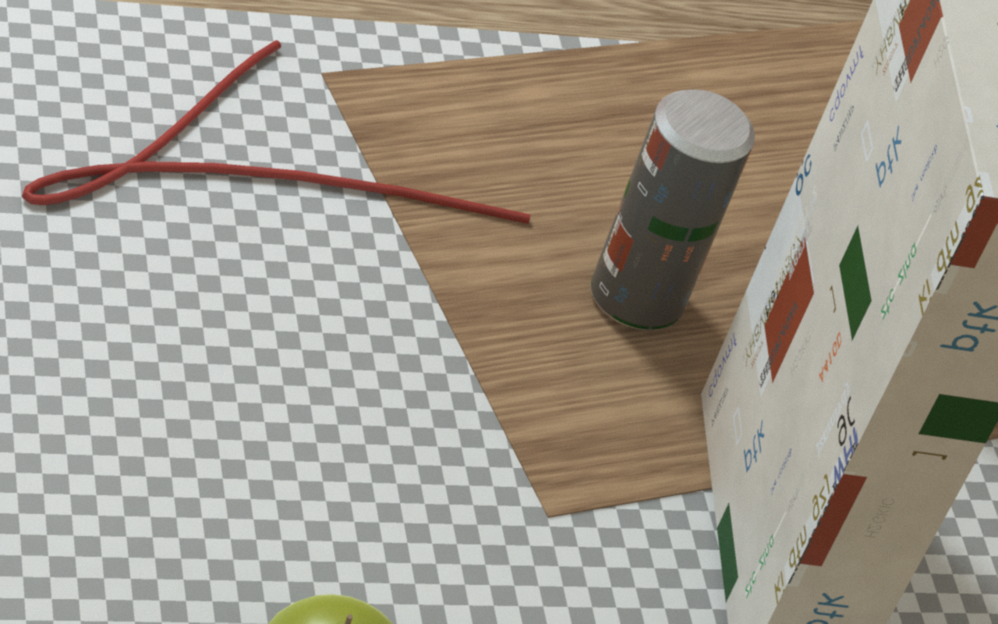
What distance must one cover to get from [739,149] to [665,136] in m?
0.04

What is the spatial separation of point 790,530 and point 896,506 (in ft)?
0.21

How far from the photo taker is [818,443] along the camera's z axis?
4.261ft

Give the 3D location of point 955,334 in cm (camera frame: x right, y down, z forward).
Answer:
(19.2, 0.9, 119.6)

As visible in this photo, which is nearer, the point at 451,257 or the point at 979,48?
the point at 979,48

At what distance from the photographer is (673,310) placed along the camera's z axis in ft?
4.97

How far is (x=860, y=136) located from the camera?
130.2 cm

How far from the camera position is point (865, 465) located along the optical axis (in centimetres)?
125.5

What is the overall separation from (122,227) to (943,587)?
0.46m

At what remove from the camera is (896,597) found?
4.344 ft

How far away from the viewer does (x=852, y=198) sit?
1300 millimetres

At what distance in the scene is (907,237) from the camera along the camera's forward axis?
4.003ft

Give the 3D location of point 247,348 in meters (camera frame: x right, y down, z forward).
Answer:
(-0.128, 0.018, 1.448)

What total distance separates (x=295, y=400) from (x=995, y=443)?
0.39 metres

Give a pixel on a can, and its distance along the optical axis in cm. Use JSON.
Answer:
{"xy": [671, 209], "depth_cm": 145.8}

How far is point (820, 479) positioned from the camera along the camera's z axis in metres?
1.29

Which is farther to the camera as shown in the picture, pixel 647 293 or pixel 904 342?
pixel 647 293
